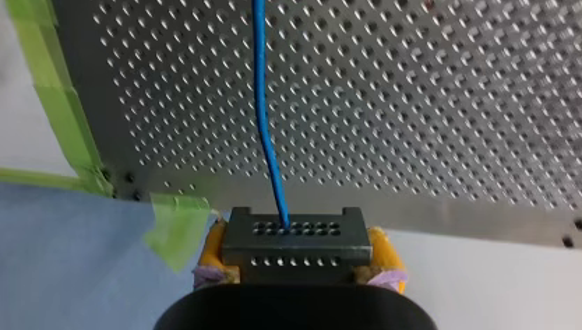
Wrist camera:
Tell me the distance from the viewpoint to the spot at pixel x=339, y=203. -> ~18.4 in.
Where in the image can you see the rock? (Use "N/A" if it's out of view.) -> N/A
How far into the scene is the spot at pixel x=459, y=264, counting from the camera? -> ~26.3 in.
